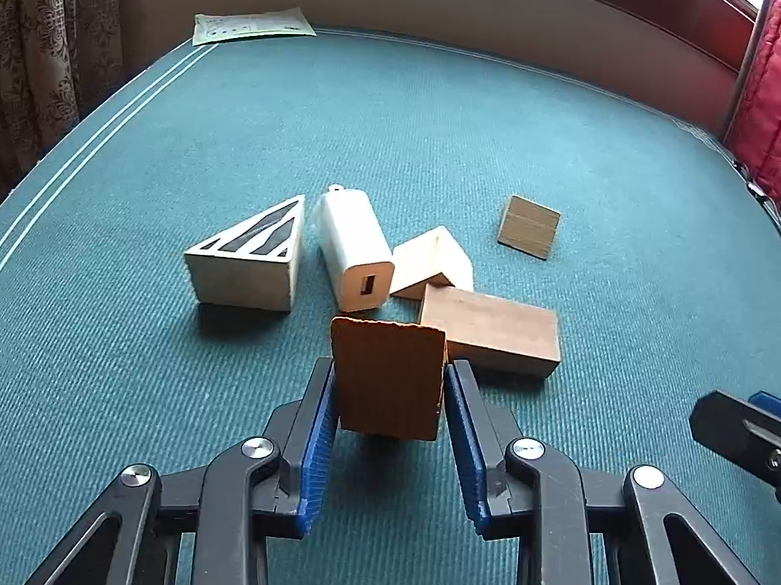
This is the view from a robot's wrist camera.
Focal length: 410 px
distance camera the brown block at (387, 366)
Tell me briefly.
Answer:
The brown block at (387, 366) is at a depth of 102 millimetres.
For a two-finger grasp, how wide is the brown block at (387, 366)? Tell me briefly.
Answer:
The width of the brown block at (387, 366) is 29 millimetres.
